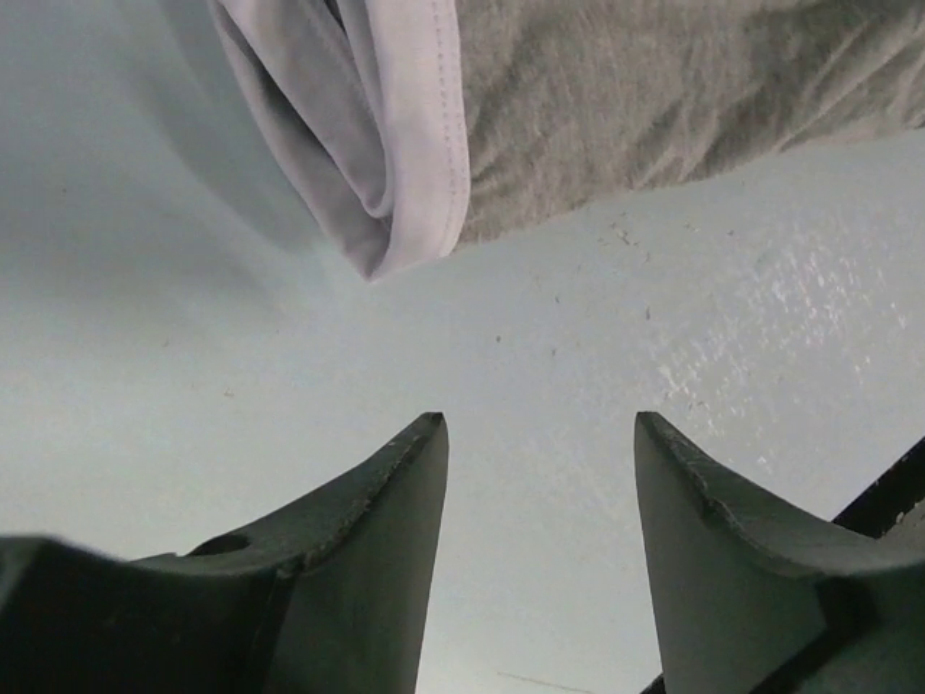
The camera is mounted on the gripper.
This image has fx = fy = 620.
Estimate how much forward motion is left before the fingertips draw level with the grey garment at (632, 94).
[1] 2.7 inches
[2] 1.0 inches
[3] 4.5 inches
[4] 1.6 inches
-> 1
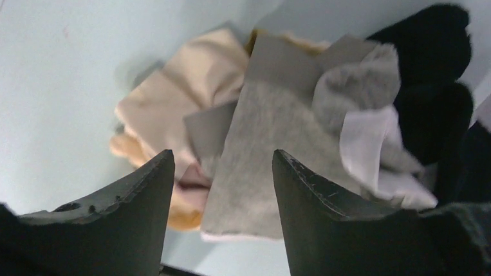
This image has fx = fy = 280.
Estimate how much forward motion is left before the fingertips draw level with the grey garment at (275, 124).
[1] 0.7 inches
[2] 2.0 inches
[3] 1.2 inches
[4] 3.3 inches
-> 3
